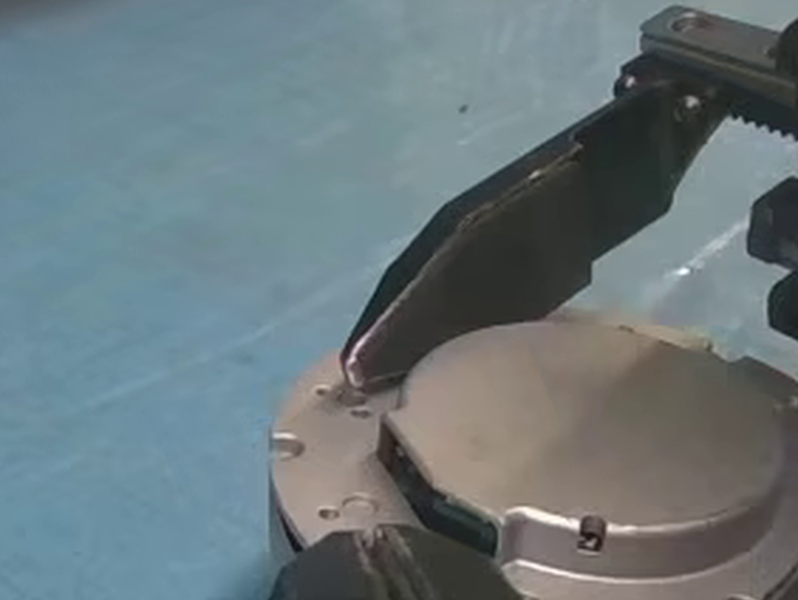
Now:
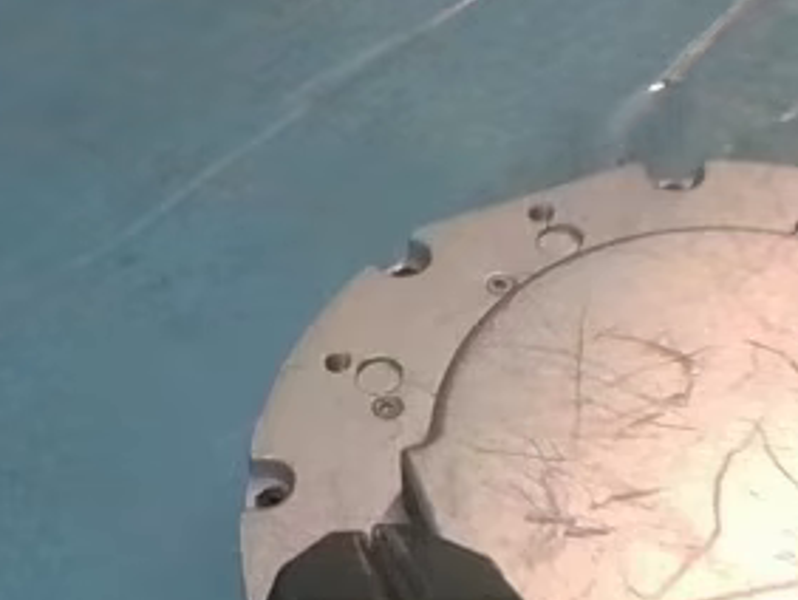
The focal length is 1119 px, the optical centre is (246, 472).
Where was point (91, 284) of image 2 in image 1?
[217, 375]
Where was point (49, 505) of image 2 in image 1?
[181, 532]
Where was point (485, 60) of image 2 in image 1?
hidden
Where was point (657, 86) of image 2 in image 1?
[683, 271]
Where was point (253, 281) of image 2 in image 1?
hidden
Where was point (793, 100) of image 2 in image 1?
hidden
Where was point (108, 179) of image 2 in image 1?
[231, 297]
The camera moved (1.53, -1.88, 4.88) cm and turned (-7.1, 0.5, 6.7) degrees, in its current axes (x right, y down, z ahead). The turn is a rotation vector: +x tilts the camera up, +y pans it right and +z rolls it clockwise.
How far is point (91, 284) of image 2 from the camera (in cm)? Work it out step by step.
In image 1: (217, 375)
Lens distortion: small
Without the rotation = (217, 375) rotated by (7.1, -0.5, -6.7) degrees = (187, 238)
Disparity in x = 187 - 91 = 96 px
Pixels from centre = 187 - 246 = -59 px
Depth = (focal length · move right - pixels from centre · move ahead) / disparity = (1119 · 1.53 - (-59) · 4.88) / 96 = (1712.07 - (-287.92)) / 96 = 1999.99 / 96 = 20.8 cm
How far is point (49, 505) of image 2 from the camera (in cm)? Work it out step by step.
In image 1: (181, 532)
Lens distortion: small
Without the rotation = (181, 532) rotated by (7.1, -0.5, -6.7) degrees = (171, 401)
Disparity in x = 171 - 49 = 122 px
Pixels from centre = 171 - 246 = -75 px
Depth = (focal length · move right - pixels from centre · move ahead) / disparity = (1119 · 1.53 - (-75) · 4.88) / 122 = (1712.07 - (-366)) / 122 = 2078.07 / 122 = 17.0 cm
